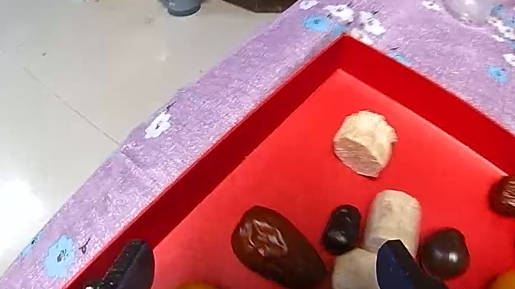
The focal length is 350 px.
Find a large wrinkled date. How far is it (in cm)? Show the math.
Location: (276, 248)
Edge pixels: (262, 276), (298, 229)
Span in pixels = sqrt((298 - 262)^2 + (276 - 229)^2) = 59 px
True span: about 2.7 cm
Depth = focal length * true span / span in pixels = 350 * 2.7 / 59 = 16.0 cm
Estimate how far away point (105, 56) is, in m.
1.39
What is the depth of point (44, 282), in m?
0.15
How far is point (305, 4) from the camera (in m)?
0.31
